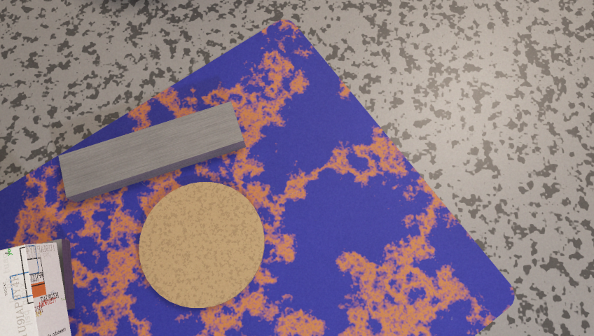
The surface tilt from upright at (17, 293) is 80 deg.
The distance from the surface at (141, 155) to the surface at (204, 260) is 9cm.
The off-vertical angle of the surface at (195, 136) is 90 deg.
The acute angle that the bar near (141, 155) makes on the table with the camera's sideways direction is 19 deg.
